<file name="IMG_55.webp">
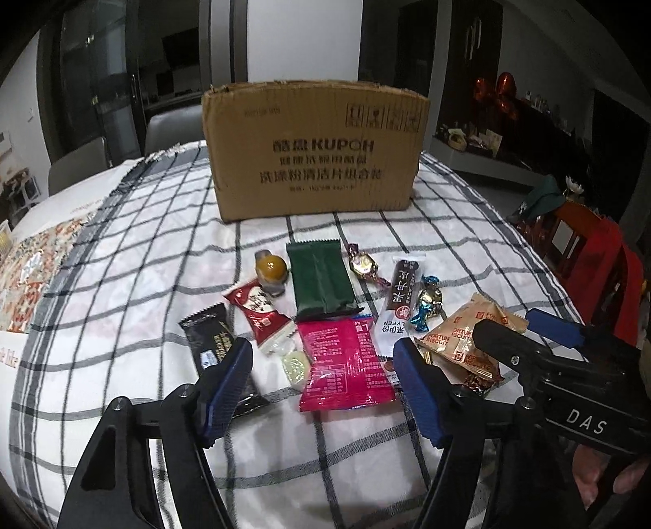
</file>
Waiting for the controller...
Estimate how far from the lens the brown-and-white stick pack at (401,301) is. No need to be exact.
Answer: approximately 7 in
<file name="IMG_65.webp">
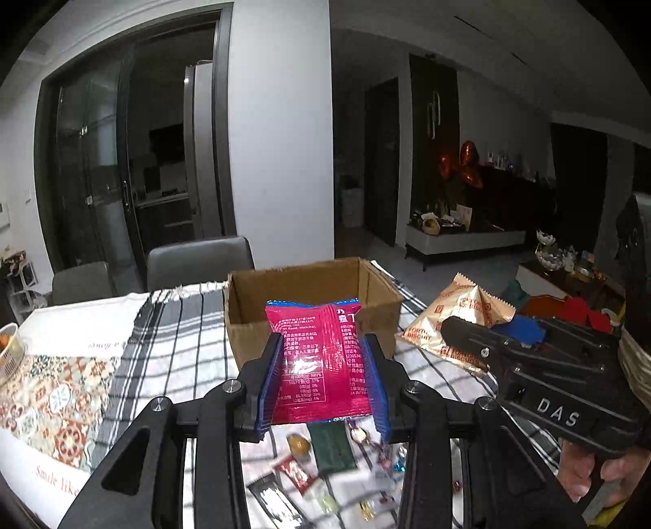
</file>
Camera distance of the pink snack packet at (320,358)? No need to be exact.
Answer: approximately 4 in
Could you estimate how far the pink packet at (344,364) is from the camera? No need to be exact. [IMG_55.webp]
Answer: approximately 6 in
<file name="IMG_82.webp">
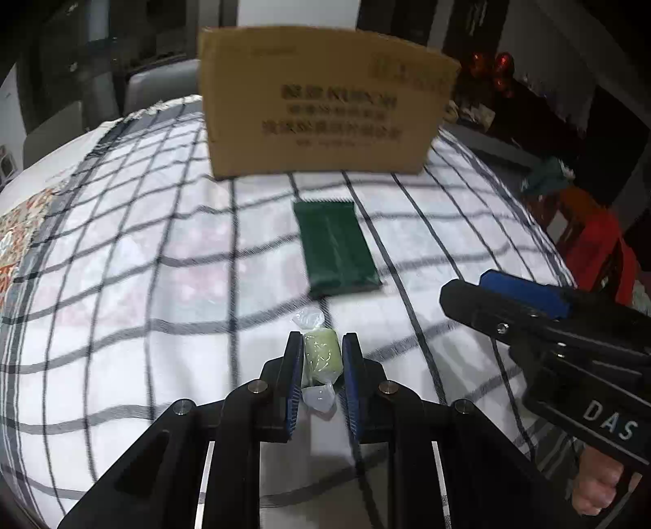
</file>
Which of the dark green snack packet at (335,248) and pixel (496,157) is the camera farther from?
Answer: pixel (496,157)
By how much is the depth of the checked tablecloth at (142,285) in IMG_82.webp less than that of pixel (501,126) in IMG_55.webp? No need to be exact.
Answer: 63 in
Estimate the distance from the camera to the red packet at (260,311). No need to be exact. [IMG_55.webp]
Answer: approximately 7 in
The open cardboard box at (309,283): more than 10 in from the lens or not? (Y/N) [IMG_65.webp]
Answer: Y
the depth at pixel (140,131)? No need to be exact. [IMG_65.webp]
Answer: approximately 92 in
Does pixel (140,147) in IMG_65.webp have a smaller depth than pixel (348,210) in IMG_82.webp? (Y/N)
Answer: N
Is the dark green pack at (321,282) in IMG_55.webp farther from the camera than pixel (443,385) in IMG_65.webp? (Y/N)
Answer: N
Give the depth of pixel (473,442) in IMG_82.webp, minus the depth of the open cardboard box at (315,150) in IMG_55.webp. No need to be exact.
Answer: -7 in
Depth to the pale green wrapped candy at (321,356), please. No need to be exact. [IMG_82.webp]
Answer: approximately 5 in
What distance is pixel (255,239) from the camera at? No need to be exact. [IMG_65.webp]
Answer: approximately 57 in
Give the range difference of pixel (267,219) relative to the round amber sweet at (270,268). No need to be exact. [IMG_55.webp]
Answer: approximately 3 in
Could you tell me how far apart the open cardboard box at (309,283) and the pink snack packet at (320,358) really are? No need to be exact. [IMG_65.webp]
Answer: approximately 13 in
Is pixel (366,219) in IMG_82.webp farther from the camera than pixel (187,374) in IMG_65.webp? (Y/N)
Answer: N
